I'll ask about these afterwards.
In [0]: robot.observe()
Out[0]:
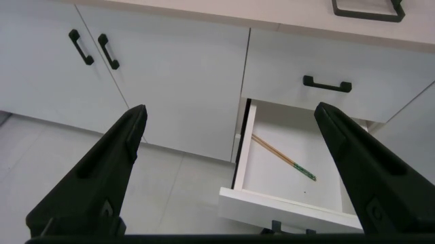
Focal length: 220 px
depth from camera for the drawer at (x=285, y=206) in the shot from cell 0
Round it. 45 centimeters
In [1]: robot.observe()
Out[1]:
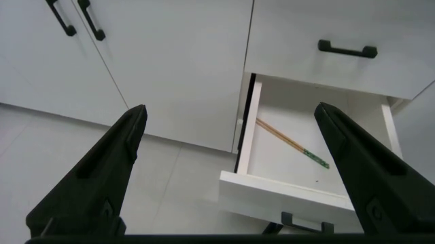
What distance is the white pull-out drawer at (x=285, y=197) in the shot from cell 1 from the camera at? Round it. 37 centimeters
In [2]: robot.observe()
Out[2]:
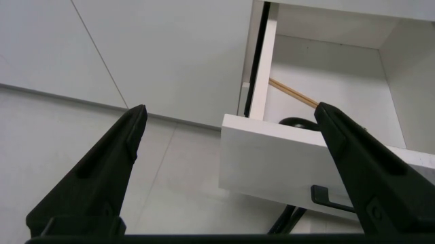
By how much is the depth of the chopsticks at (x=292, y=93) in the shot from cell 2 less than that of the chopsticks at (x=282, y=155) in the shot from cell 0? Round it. 21 centimeters
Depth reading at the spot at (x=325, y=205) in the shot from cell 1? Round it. 36 centimeters
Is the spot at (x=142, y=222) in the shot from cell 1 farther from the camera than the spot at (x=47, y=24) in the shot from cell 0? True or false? True
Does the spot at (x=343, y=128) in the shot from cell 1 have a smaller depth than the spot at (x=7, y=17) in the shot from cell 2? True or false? True
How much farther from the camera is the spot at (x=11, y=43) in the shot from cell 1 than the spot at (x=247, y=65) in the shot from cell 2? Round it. 16 centimeters
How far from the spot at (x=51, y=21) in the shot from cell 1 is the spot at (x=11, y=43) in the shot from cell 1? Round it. 24 centimeters
